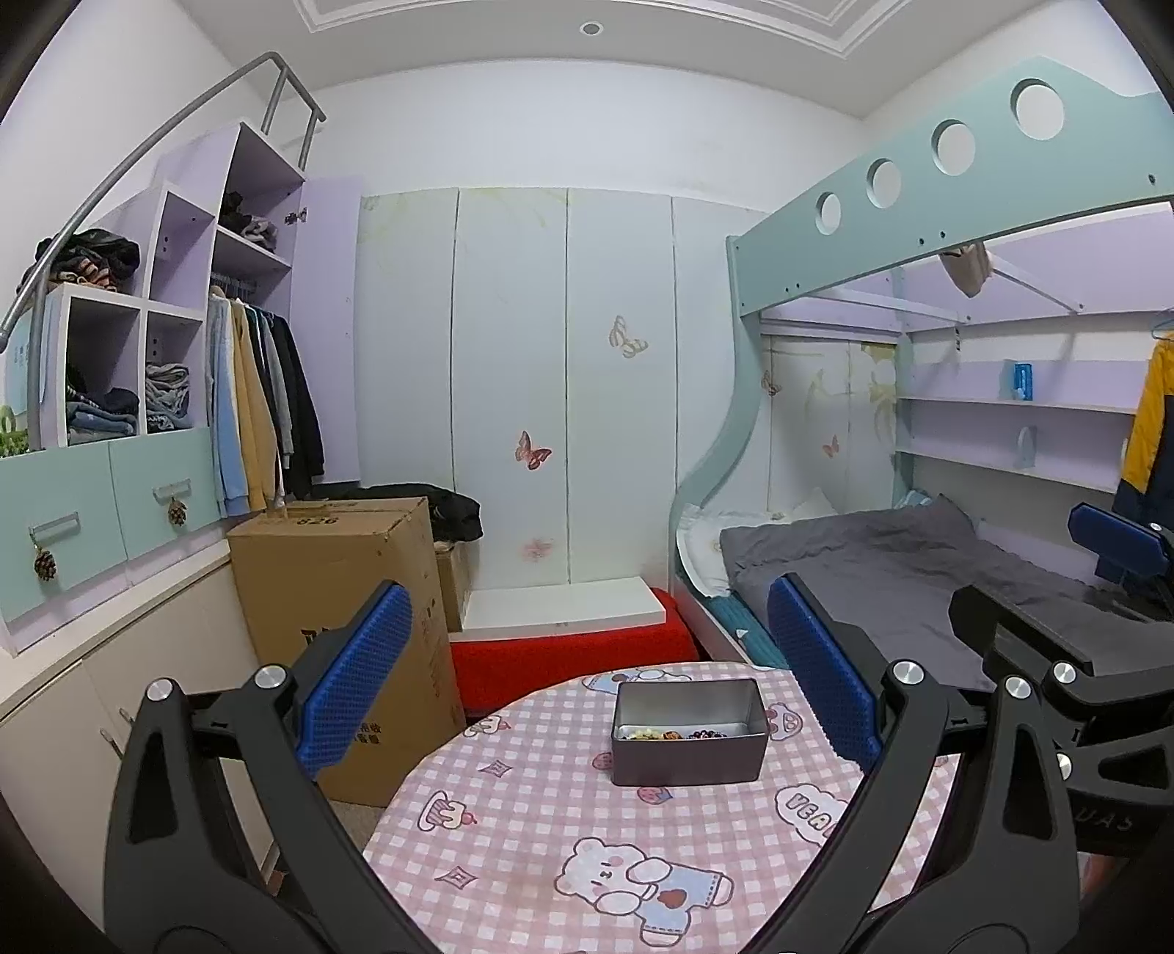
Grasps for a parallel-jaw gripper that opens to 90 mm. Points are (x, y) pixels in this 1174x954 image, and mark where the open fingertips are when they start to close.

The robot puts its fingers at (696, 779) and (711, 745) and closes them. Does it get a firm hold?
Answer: Yes

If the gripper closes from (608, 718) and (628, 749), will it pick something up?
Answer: No

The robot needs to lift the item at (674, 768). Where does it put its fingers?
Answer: [[591, 729], [644, 737]]

